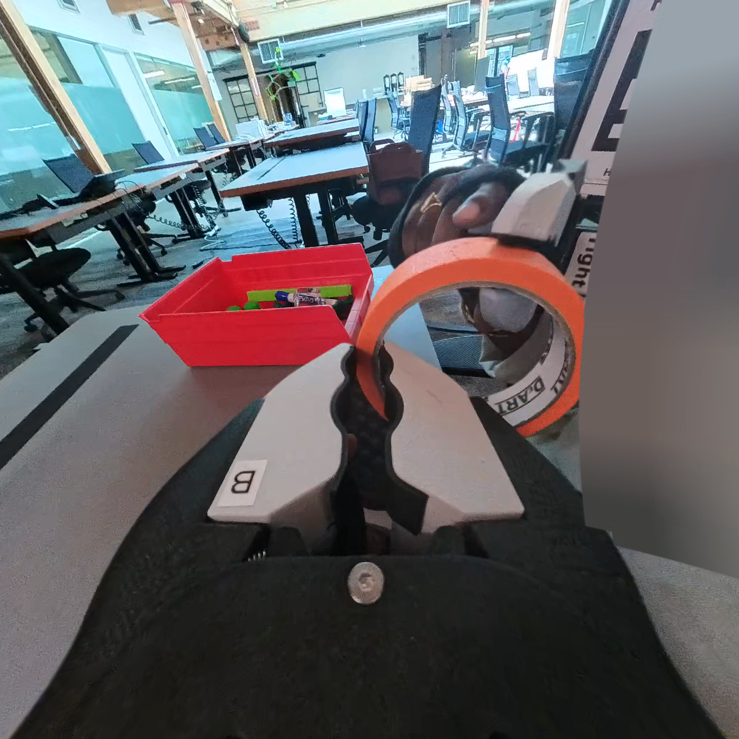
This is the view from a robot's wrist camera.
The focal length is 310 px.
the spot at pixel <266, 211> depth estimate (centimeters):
437.8
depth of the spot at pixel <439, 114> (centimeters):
465.6
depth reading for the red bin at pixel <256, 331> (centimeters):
41.5
